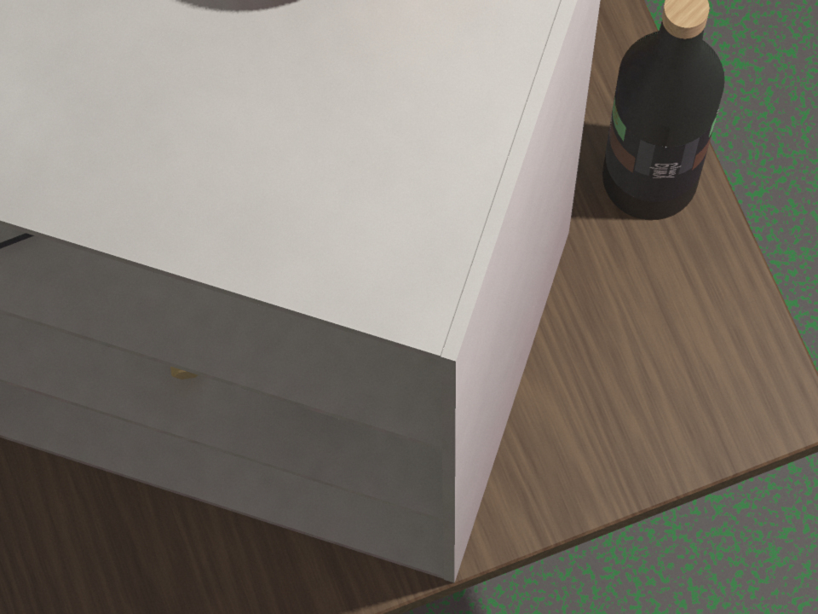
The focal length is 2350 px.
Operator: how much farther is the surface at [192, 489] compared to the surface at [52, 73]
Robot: 1.6 ft
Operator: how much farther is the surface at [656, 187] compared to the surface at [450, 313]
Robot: 1.8 ft
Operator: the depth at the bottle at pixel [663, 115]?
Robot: 5.4 ft
